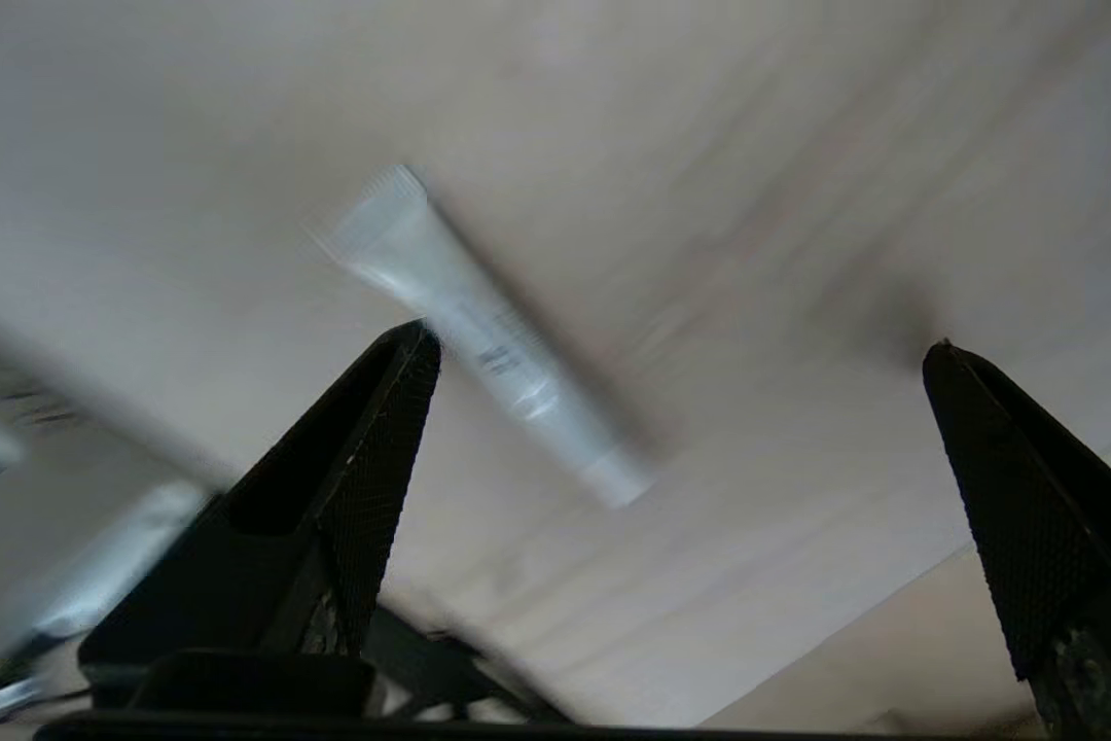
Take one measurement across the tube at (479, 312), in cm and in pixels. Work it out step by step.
True size ≈ 7.4 cm
Edge pixels: (358, 200), (650, 469)
Size in pixels = √((650 − 358)² + (469 − 200)²) = 397 px
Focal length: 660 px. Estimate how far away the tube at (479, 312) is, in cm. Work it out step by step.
Depth = focal length × true size / size in pixels = 660 × 7.4 / 397 = 12.3 cm
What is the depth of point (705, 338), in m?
0.12
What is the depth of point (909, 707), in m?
1.23
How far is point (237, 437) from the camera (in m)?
0.14
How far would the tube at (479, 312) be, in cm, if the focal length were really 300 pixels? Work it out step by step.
Depth = focal length × true size / size in pixels = 300 × 7.4 / 397 = 5.6 cm
